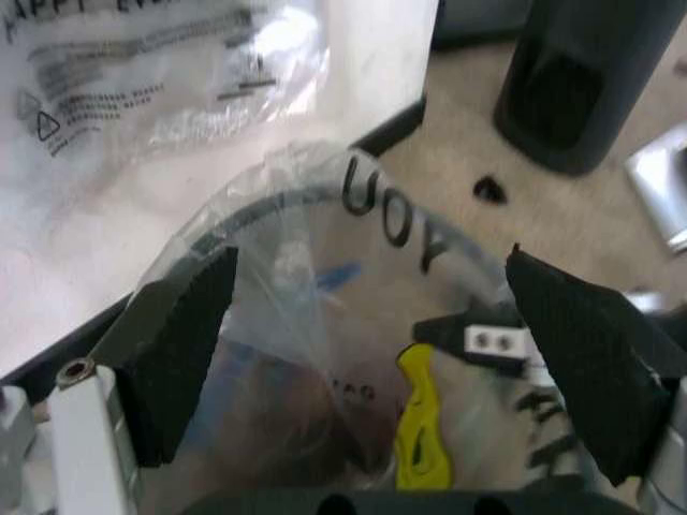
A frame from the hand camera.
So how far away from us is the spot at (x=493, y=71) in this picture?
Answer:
Depth: 91.2 centimeters.
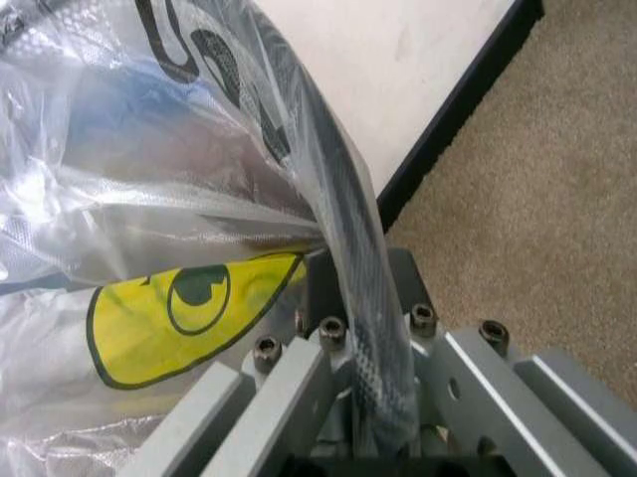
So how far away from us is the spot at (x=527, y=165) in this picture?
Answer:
Depth: 41.4 centimeters.
